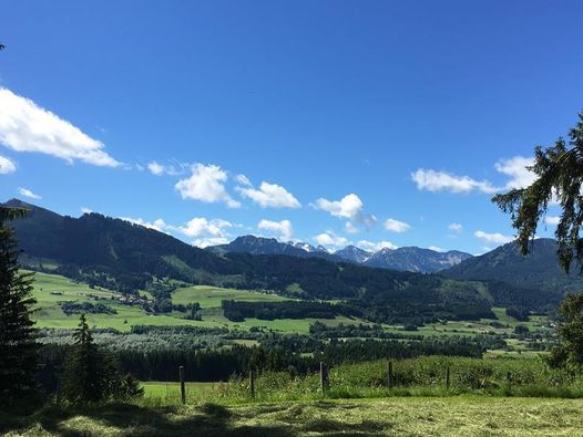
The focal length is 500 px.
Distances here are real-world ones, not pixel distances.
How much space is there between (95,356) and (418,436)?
3623 cm

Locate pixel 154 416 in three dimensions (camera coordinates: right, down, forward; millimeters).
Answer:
(-3059, 4436, 11030)

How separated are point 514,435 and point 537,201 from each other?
14285mm

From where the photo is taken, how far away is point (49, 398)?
51.4ft

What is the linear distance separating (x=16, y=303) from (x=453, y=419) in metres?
27.5

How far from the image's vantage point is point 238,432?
30.2 ft

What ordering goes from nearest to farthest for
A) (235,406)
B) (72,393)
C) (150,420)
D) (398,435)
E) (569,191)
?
(398,435) < (150,420) < (235,406) < (569,191) < (72,393)

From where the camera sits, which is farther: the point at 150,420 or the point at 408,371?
the point at 408,371

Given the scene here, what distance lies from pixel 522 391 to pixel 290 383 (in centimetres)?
842

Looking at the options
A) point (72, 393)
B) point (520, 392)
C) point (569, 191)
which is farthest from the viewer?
point (72, 393)

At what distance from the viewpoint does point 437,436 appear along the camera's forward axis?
8724mm

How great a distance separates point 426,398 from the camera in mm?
15939

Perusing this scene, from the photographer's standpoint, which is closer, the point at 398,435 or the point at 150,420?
the point at 398,435

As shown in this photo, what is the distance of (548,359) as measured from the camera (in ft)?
87.3

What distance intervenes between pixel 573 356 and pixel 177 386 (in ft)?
188

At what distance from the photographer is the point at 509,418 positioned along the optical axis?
34.5 feet

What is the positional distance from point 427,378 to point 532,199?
8647 millimetres

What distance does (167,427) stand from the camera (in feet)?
32.4

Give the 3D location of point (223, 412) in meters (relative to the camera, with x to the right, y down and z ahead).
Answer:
(-1.60, 4.55, 11.59)

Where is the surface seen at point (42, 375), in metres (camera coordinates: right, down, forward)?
(-34.16, 21.63, 68.00)

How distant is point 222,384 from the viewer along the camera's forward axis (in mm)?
20143

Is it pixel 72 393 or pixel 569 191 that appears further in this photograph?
pixel 72 393

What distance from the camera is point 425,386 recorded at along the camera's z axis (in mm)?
19036
